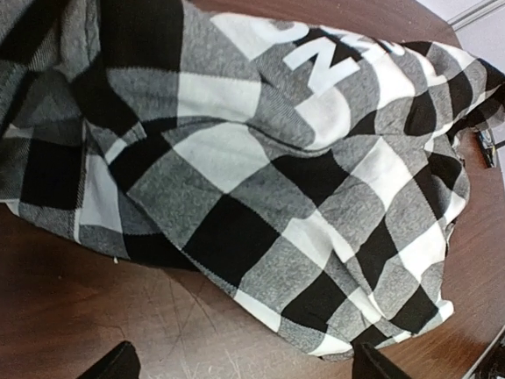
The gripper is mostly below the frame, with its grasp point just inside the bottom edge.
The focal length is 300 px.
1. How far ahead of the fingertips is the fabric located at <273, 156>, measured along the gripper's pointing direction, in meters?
0.109 meters forward.
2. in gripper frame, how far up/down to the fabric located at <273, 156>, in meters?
Move the gripper 0.043 meters up.
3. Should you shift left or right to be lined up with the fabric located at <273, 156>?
The answer is right.
